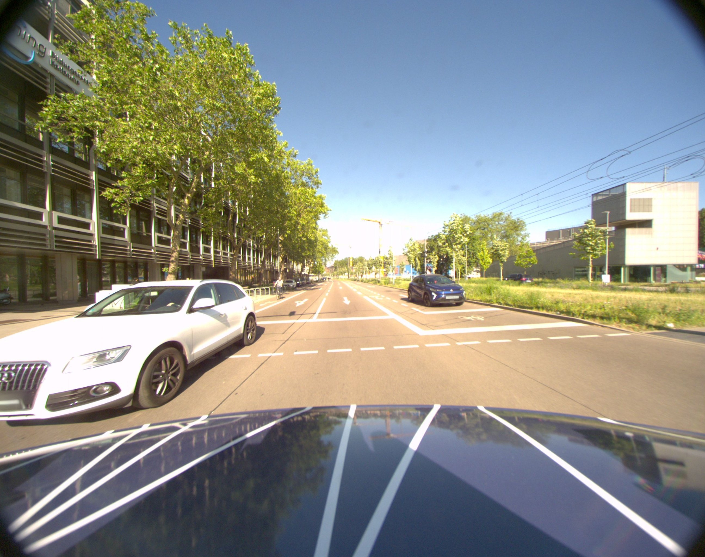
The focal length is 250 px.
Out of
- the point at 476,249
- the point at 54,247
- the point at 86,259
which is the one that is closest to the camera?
the point at 54,247

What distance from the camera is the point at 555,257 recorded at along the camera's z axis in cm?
4444

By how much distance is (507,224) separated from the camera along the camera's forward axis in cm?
7564

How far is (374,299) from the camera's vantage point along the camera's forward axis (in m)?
17.8

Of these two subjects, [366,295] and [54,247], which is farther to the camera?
[366,295]

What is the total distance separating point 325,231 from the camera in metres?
69.6

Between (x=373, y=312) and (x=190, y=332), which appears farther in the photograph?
(x=373, y=312)

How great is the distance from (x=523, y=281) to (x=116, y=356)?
30343 mm

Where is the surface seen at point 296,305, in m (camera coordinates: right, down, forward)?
(-3.70, 1.55, 15.94)

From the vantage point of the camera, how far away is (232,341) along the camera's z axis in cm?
513

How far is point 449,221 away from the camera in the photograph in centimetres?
1882

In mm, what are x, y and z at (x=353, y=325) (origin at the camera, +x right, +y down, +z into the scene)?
(-12, 1570, 8757)

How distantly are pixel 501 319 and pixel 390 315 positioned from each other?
13.4 ft

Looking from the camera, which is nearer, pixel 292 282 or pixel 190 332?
pixel 190 332

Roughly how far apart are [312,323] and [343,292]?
16.9 m

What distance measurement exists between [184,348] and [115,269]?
2553 cm

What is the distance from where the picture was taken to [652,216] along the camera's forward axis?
32842mm

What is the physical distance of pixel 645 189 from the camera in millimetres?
32790

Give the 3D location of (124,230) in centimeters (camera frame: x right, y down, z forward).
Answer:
(-1879, -417, 2028)

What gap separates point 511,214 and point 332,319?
3369 inches

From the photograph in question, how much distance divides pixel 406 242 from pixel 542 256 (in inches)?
1379

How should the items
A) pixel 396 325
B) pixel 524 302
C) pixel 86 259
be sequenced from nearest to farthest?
pixel 396 325, pixel 524 302, pixel 86 259

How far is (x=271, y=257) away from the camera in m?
63.9
